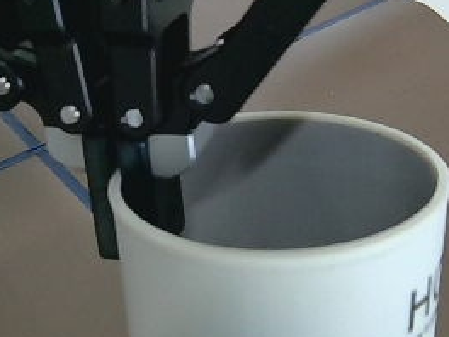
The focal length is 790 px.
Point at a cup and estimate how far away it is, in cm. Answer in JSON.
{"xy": [281, 319], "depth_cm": 17.5}
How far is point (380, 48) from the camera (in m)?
0.724
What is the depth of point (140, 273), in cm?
18.9
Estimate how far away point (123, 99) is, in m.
0.194
